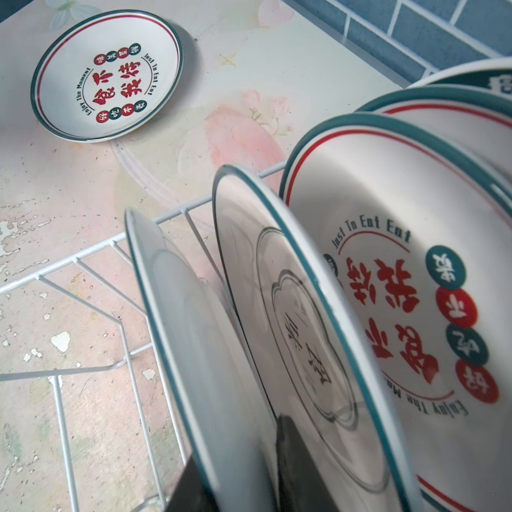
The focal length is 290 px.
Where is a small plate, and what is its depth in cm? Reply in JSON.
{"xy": [315, 365], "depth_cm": 14.6}
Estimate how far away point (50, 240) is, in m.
0.333
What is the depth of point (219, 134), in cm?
34.9
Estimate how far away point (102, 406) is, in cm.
27.4
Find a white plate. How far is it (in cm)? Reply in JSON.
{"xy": [107, 73], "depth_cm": 40.1}
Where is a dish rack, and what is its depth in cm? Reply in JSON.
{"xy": [121, 321], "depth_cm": 29.6}
